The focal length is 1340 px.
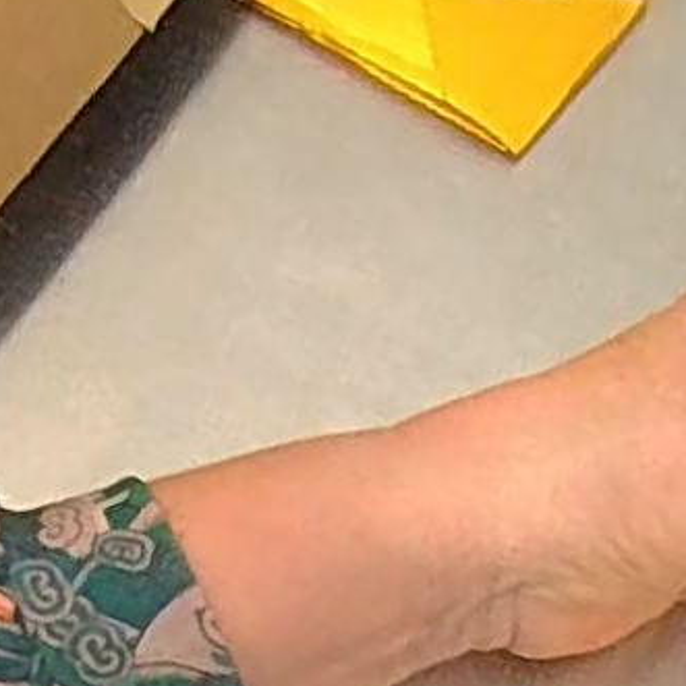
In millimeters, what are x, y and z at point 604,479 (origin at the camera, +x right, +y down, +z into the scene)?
(49, 26, 248)

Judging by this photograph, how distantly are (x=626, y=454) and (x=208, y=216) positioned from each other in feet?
0.54

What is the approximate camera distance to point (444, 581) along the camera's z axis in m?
0.26

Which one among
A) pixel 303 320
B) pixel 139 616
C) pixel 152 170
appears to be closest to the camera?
pixel 139 616

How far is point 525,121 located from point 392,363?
0.09 meters

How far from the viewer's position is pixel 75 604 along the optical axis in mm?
241

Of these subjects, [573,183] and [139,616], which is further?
[573,183]

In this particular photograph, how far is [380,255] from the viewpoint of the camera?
1.189 feet

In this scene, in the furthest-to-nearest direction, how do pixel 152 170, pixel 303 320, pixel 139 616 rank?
pixel 152 170 → pixel 303 320 → pixel 139 616

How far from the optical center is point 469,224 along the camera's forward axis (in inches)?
14.49

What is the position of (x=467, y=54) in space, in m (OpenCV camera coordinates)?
(0.036, -0.081, 0.390)

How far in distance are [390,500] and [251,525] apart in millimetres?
27

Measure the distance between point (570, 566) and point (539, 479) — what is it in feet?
0.06

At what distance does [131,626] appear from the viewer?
242mm

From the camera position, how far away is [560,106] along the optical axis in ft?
1.28

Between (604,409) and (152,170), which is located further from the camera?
(152,170)

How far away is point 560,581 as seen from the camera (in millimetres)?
256

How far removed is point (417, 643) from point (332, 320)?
11.3 centimetres

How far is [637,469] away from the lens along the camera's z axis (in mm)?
246

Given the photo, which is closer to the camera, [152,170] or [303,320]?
[303,320]

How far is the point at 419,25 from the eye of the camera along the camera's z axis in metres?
0.39

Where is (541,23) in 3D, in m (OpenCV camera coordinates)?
(0.058, -0.092, 0.399)
